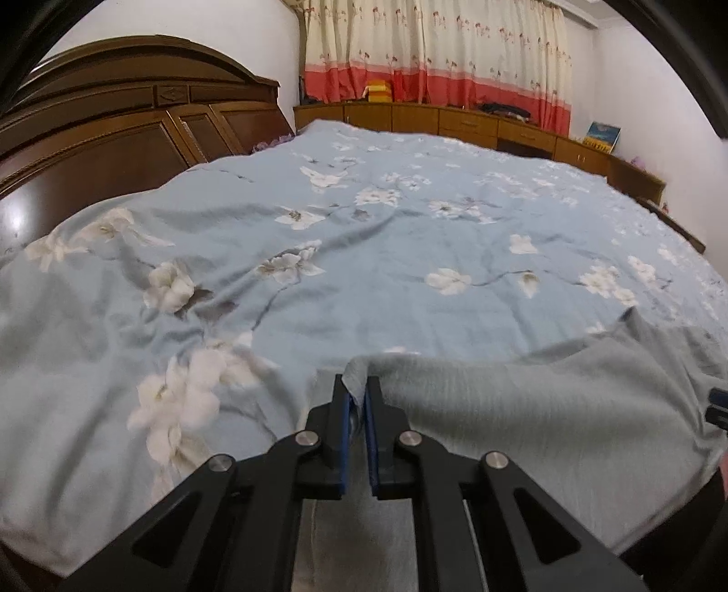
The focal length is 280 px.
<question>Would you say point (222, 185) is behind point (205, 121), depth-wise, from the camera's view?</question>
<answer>no</answer>
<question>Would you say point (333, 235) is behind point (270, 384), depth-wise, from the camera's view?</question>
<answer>yes</answer>
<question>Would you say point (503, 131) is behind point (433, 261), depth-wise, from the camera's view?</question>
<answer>yes</answer>
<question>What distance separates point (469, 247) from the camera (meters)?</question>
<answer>0.348 m</answer>
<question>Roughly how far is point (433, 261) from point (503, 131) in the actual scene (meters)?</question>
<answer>2.284 m</answer>
